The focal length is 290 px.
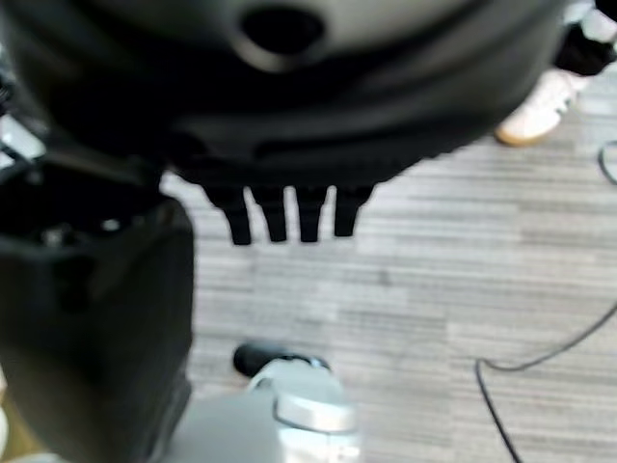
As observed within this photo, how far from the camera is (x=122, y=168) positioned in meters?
0.062

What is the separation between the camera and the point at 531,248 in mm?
545

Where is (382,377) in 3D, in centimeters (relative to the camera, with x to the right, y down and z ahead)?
(12.7, 24.5, 50.7)

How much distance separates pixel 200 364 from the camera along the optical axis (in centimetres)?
54.5

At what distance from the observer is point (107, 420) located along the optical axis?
0.230 feet

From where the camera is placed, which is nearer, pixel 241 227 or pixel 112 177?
pixel 112 177

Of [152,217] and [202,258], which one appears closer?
[152,217]

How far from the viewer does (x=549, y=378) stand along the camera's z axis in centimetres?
48.2

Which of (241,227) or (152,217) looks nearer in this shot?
(152,217)

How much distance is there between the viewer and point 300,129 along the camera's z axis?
0.056 m

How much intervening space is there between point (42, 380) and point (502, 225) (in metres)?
0.664

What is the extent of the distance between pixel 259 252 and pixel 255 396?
13.95 inches

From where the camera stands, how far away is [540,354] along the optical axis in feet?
1.618

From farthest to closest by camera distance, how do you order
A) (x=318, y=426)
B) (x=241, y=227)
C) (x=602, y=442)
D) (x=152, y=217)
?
(x=602, y=442) > (x=318, y=426) > (x=241, y=227) > (x=152, y=217)

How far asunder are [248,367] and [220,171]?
0.535m

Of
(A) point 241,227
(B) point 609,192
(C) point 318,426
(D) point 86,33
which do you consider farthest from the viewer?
(B) point 609,192

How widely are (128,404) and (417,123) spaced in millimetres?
94

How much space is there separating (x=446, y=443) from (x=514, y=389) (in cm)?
14.5

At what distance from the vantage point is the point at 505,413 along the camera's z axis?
47.4cm

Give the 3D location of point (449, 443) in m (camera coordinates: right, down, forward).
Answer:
(0.228, 0.335, 0.469)

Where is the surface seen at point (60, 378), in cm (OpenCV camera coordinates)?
(-5.4, 3.0, 6.1)

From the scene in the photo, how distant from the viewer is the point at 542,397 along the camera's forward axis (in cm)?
47.5
